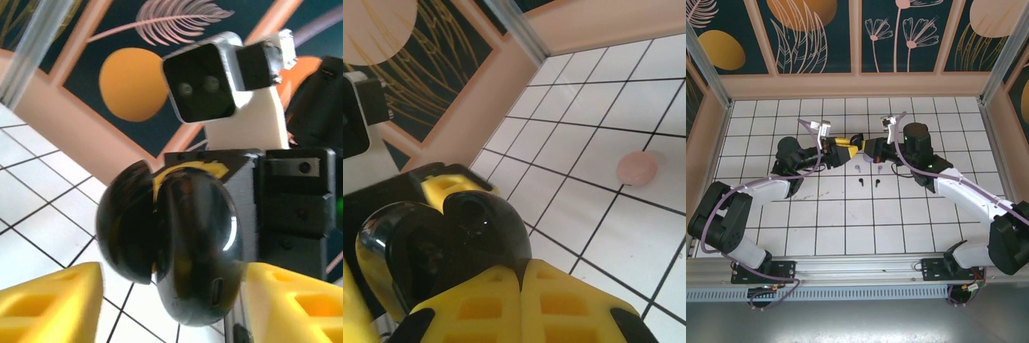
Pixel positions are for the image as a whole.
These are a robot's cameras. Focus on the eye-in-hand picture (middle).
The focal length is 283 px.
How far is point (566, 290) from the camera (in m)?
0.07
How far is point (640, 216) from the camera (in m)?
0.34
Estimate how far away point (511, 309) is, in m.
0.06
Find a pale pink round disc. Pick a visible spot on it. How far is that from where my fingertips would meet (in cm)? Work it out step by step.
Where the fingertips would meet: pixel (521, 278), depth ≈ 9.3 cm
Pale pink round disc: pixel (637, 168), depth ≈ 36.3 cm
Forward = object depth − fingertip depth = 36.3 − 9.3 = 27.0 cm
Right of the fingertips ≈ 15.5 cm
Down from the fingertips ≈ -4.2 cm
Straight-line distance = √(forward² + right² + down²) = √(27.0² + 15.5² + (-4.2)²) = 31.4 cm
